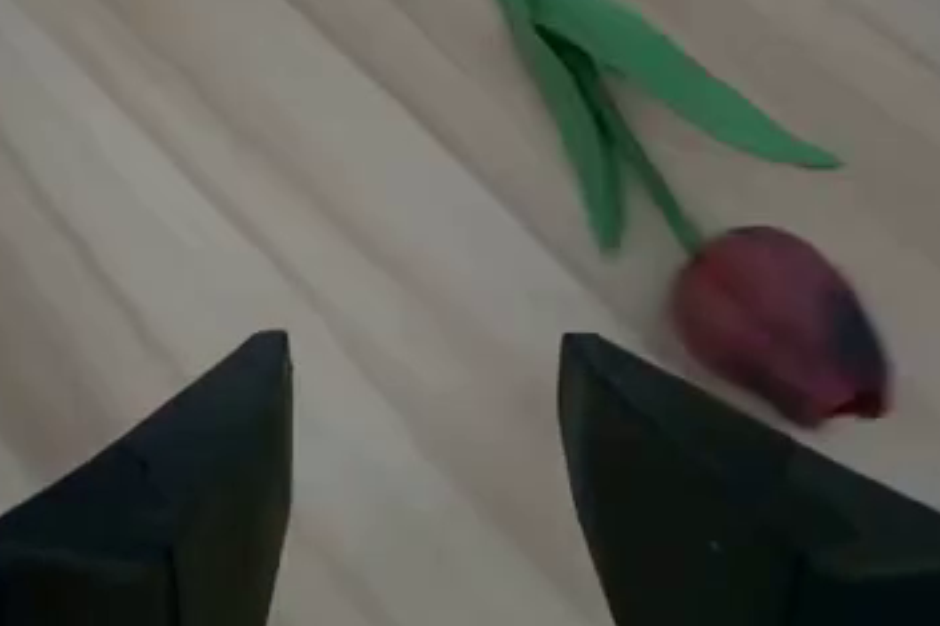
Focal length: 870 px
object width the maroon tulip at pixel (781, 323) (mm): 31
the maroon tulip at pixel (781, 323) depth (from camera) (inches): 7.1
